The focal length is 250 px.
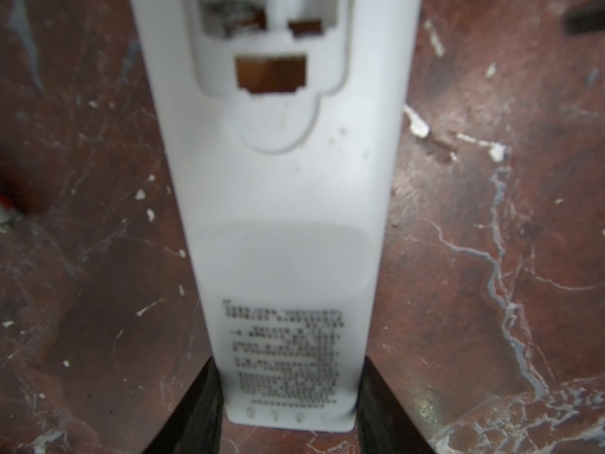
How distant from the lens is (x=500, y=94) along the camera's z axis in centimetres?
6.3

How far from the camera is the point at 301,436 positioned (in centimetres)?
12.8

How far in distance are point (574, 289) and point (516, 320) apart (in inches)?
0.75

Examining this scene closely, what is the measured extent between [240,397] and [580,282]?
117 millimetres

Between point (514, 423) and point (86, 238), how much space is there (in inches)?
7.52

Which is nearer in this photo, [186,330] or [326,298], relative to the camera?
[326,298]

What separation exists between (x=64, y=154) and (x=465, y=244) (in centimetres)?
11.8

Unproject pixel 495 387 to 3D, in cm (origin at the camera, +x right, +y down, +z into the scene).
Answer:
(8.1, 6.3, 11.1)

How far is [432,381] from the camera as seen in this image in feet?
0.36

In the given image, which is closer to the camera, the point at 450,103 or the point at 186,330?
the point at 450,103

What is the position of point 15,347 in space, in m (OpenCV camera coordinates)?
(-0.118, 0.046, 0.099)

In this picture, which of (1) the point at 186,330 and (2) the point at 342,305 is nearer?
(2) the point at 342,305

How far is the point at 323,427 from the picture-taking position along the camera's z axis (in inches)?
3.53

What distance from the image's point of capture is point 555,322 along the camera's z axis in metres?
0.10

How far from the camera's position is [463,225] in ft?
0.26

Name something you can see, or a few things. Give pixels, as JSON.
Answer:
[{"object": "long white plastic remote control", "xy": [275, 197]}]

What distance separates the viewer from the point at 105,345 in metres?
0.10

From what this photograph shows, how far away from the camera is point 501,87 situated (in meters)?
0.06
